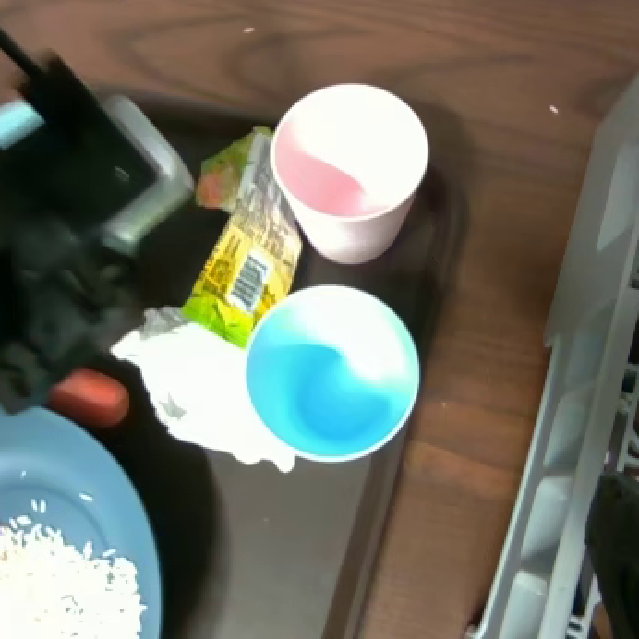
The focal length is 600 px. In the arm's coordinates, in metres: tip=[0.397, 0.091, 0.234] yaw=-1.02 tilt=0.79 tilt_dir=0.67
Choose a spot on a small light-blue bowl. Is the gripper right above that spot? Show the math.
Small light-blue bowl: pixel (333, 368)
Spot straight below the gripper: (357, 524)
Offset right in the picture ~ -0.010 m
Offset up in the picture ~ 0.081 m
Picture right, in the arm's axes = (cos(yaw), sin(yaw)) = (cos(-1.02), sin(-1.02)) = (0.523, -0.852)
Picture up, in the arm's axes = (-sin(yaw), cos(yaw)) = (0.852, 0.523)
Move = offset right * picture right + offset up * picture up = -0.010 * (0.523, -0.852) + 0.081 * (0.852, 0.523) = (0.064, 0.051) m
New position = tip + move = (0.397, 0.091) + (0.064, 0.051) = (0.461, 0.142) m
Distance to move = sqrt(0.064**2 + 0.051**2) = 0.082 m
Lined up (within 0.02 m)? 0.082 >= 0.02, so no
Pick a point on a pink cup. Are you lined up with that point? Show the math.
Pink cup: pixel (349, 150)
Spot straight below the gripper: (357, 524)
Offset right in the picture ~ 0.005 m
Offset up in the picture ~ 0.191 m
Picture right, in the arm's axes = (cos(yaw), sin(yaw)) = (cos(-1.02), sin(-1.02)) = (0.523, -0.852)
Picture up, in the arm's axes = (-sin(yaw), cos(yaw)) = (0.852, 0.523)
Move = offset right * picture right + offset up * picture up = 0.005 * (0.523, -0.852) + 0.191 * (0.852, 0.523) = (0.165, 0.096) m
New position = tip + move = (0.397, 0.091) + (0.165, 0.096) = (0.562, 0.187) m
Distance to move = sqrt(0.165**2 + 0.096**2) = 0.191 m
Lined up (within 0.02 m)? 0.191 >= 0.02, so no
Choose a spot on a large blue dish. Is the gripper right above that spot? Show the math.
Large blue dish: pixel (45, 464)
Spot straight below the gripper: (357, 524)
Offset right in the picture ~ -0.170 m
Offset up in the picture ~ 0.031 m
Picture right, in the arm's axes = (cos(yaw), sin(yaw)) = (cos(-1.02), sin(-1.02)) = (0.523, -0.852)
Picture up, in the arm's axes = (-sin(yaw), cos(yaw)) = (0.852, 0.523)
Move = offset right * picture right + offset up * picture up = -0.170 * (0.523, -0.852) + 0.031 * (0.852, 0.523) = (-0.062, 0.161) m
New position = tip + move = (0.397, 0.091) + (-0.062, 0.161) = (0.335, 0.252) m
Distance to move = sqrt((-0.062)**2 + 0.161**2) = 0.173 m
Lined up (within 0.02 m)? 0.173 >= 0.02, so no
